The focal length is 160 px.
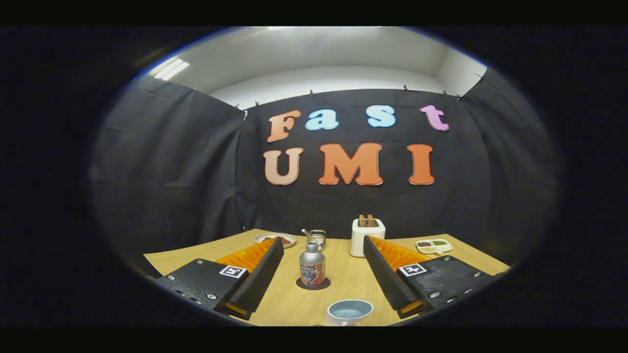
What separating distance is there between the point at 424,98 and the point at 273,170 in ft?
4.233

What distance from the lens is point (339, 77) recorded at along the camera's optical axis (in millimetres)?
1169

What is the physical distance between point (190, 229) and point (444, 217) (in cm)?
169.9

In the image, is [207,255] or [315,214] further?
[315,214]

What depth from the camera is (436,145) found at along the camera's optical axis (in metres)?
0.770

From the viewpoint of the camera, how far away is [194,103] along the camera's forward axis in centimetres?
81.6

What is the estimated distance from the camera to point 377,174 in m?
0.895

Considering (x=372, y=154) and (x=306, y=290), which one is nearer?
(x=306, y=290)

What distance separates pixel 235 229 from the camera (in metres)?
1.159

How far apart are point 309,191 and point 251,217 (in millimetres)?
579

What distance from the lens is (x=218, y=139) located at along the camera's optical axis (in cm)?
109.1

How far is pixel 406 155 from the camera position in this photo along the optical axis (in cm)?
84.0

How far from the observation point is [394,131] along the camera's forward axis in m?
0.872

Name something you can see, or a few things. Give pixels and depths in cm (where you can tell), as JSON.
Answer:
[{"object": "small white divided tray", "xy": [434, 245], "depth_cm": 54.1}, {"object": "small silver bottle", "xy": [312, 267], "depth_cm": 36.1}, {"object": "flat plate", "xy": [290, 239], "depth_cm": 80.5}, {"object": "white toaster", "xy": [359, 239], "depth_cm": 56.0}, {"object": "pale cup", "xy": [349, 312]}, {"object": "small clear glass mug", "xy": [318, 239]}]

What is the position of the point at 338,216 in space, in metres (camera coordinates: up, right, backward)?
(-0.240, 0.129, -0.968)

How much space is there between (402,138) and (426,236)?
0.696m

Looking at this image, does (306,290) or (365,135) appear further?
(365,135)

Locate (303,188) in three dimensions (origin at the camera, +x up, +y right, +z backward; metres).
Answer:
(-0.041, -0.096, -1.072)
